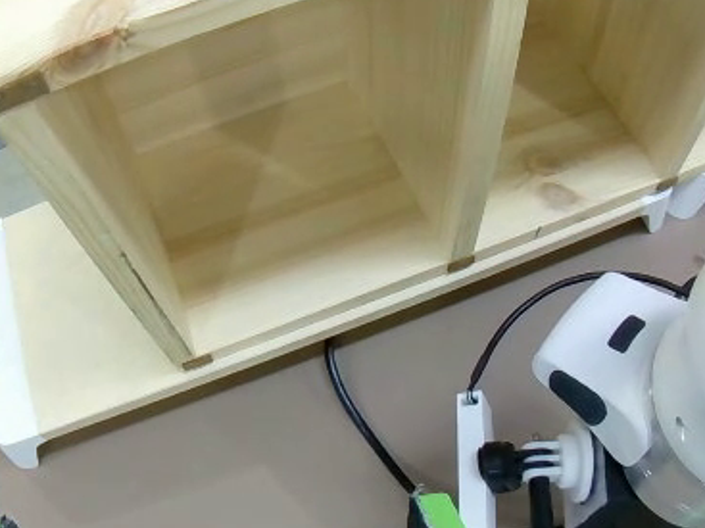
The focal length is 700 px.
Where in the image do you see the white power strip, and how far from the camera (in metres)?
[475,463], 0.324 metres

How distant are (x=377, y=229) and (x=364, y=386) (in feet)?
0.374

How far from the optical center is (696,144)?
20.28 inches

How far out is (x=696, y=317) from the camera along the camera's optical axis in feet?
0.722

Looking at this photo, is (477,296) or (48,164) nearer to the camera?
(48,164)

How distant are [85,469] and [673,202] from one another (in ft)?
1.695

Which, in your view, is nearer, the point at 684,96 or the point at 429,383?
the point at 684,96

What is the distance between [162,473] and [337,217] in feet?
0.730

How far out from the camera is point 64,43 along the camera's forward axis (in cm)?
22.1

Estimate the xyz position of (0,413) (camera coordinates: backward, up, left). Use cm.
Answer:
(-44.2, -10.5, 24.8)

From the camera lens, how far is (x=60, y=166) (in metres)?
0.267

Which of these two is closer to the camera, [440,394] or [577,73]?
[440,394]

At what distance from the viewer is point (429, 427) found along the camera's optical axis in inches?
19.10

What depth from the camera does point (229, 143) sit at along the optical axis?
1.712 ft

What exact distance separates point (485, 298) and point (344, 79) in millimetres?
203

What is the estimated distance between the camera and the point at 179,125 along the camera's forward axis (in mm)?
515

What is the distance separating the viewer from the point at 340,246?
0.479 metres

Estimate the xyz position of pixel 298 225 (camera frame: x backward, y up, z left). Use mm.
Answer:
(-487, 27, 37)
